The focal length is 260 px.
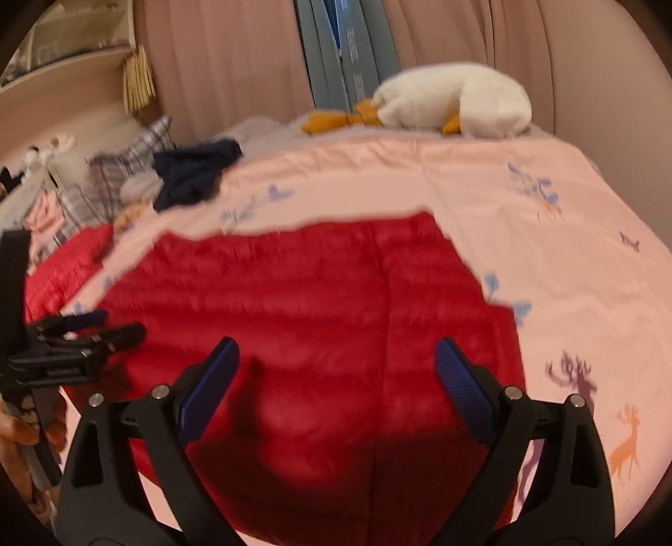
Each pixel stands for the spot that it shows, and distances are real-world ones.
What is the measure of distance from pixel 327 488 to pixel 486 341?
11.5 centimetres

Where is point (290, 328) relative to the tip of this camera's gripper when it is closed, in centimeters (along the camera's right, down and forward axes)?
(-3.0, 0.1, 2.5)

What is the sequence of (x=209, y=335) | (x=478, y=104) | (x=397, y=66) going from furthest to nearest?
(x=397, y=66), (x=478, y=104), (x=209, y=335)

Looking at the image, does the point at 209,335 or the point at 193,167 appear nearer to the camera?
the point at 209,335

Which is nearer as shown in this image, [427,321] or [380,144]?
[427,321]

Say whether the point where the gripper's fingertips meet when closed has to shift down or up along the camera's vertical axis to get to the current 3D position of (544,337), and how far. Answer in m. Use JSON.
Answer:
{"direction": "down", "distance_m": 0.025}

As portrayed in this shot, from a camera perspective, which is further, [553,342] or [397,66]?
[397,66]

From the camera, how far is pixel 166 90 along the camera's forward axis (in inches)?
41.98

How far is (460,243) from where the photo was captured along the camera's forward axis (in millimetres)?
297

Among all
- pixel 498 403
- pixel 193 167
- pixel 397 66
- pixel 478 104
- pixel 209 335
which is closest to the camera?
pixel 498 403

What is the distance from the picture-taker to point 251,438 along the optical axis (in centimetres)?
10.3

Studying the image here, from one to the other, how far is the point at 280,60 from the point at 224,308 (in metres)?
1.365

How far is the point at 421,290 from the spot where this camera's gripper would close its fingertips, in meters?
0.069

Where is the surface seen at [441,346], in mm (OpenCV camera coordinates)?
(48, 37, 109)

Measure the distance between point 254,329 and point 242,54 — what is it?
1.509m

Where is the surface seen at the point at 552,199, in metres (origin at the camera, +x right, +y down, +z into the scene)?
(0.398, -0.126, 0.341)

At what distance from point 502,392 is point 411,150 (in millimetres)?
565

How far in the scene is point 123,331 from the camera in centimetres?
13.6

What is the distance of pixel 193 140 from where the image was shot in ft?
4.283

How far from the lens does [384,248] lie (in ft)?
0.705

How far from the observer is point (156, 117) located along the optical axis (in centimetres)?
118.3

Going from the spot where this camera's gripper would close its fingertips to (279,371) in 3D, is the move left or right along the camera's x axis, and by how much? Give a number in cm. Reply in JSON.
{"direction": "left", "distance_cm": 3.3}

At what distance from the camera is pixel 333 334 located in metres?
0.147

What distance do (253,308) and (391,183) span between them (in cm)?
39.9

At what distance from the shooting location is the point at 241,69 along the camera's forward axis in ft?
3.388

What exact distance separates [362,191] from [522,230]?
29.4cm

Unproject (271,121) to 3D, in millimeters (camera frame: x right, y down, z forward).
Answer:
(-359, -798, 1221)
